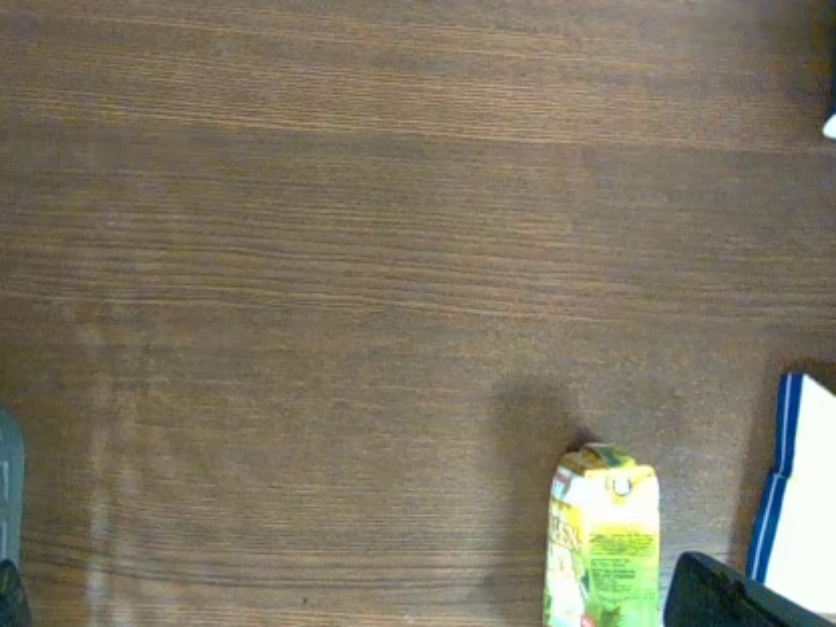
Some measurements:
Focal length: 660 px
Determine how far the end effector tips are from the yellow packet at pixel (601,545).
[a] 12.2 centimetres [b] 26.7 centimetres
[b] 26.7 centimetres
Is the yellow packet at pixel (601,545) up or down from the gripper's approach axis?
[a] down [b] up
[a] down
